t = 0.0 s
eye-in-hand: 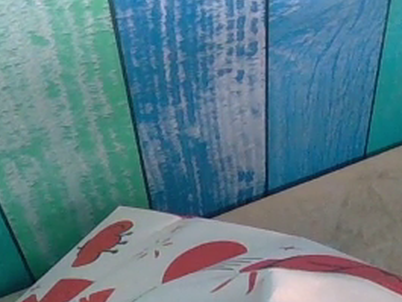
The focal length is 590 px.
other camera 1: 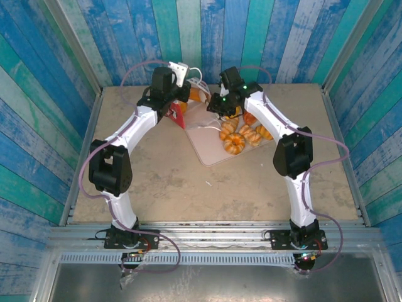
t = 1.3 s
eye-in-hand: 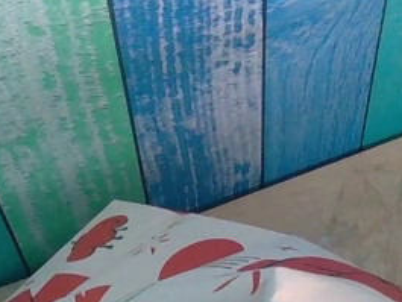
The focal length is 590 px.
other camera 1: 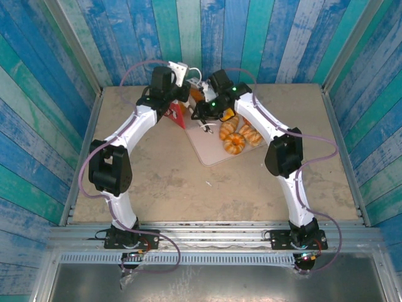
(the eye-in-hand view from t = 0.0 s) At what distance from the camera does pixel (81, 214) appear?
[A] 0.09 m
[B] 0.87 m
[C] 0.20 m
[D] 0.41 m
D
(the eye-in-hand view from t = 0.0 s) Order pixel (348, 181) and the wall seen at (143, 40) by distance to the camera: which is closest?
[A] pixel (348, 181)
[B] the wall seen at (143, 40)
B
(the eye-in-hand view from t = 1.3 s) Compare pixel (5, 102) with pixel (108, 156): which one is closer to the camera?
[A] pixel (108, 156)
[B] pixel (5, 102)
B
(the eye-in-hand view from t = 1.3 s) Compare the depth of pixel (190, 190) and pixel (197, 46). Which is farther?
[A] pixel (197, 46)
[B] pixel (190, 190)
B
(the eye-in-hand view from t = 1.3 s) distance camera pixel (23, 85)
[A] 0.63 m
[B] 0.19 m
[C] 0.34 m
C
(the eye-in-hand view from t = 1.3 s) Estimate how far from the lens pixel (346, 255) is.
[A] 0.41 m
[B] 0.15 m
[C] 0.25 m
A
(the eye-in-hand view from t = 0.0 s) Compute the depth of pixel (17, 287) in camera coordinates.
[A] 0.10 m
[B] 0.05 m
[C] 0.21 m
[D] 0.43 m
D
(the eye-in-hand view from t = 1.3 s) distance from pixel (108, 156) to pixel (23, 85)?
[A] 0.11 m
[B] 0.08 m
B
